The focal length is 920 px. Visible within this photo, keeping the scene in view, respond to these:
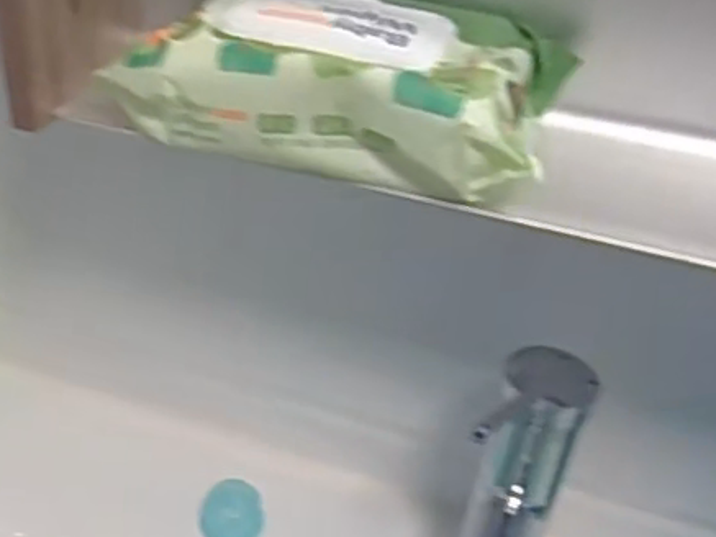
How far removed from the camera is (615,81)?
517 mm

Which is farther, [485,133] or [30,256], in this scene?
[30,256]

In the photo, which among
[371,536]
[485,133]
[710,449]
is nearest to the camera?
[485,133]

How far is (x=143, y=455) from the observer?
64.1cm

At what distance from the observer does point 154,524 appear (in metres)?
0.625

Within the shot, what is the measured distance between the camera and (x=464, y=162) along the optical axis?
14.58 inches

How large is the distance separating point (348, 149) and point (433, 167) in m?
0.038

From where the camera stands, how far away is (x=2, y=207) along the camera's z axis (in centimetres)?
64.2

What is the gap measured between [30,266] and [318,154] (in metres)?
0.343

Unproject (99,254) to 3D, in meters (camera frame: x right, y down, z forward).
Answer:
(-0.189, -0.010, 0.652)

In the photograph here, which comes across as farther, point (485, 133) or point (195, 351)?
point (195, 351)

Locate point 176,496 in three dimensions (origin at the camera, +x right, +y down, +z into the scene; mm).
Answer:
(-128, 161, 633)

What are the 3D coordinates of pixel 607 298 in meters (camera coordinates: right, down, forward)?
(0.183, 0.023, 0.720)

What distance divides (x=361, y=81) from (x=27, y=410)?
415 mm

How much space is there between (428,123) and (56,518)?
16.56 inches

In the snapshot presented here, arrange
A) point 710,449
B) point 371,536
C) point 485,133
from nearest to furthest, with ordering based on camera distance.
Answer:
point 485,133 → point 371,536 → point 710,449

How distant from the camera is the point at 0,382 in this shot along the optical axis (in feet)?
2.177

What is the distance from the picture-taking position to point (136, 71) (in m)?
0.396

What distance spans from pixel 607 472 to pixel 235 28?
49.0 centimetres

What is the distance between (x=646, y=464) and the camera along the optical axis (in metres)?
0.709

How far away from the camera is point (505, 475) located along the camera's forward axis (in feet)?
1.689

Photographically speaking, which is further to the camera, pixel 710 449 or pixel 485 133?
pixel 710 449
